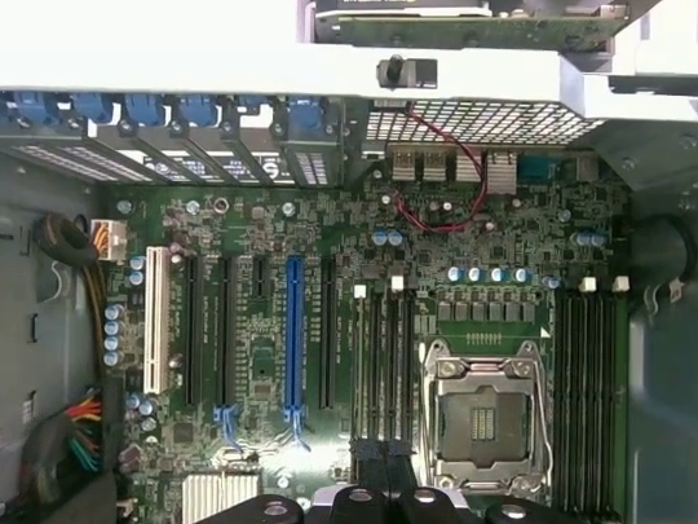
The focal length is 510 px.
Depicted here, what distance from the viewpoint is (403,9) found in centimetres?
25.8

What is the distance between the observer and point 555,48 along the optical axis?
288mm

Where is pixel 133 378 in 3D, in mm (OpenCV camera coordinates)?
(-131, 71, 309)

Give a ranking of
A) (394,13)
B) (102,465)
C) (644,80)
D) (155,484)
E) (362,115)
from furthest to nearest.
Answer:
(155,484) > (102,465) > (394,13) > (362,115) > (644,80)

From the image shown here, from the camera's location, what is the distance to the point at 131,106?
19.5cm

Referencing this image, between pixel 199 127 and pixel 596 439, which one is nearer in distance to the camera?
pixel 199 127

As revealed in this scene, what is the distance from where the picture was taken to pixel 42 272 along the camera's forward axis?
262 mm

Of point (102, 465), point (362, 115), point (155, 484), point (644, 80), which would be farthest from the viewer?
point (155, 484)

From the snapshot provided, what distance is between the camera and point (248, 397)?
314 mm

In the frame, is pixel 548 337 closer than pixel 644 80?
No

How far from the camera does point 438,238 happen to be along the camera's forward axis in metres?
0.317

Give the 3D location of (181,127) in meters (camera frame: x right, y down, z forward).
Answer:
(-0.068, -0.055, 0.208)

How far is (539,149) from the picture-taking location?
0.285 meters

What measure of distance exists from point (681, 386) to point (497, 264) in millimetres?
119

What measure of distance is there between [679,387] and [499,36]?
0.706 feet

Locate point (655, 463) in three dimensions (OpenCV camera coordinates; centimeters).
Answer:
(17.9, 11.8, 29.0)

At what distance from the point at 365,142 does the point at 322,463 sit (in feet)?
0.638

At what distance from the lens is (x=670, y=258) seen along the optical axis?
0.918ft

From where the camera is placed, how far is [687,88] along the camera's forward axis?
185 mm

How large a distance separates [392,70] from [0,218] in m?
0.189

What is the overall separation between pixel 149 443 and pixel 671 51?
0.332 m

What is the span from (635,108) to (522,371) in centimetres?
17.7

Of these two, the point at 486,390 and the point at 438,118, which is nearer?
the point at 438,118
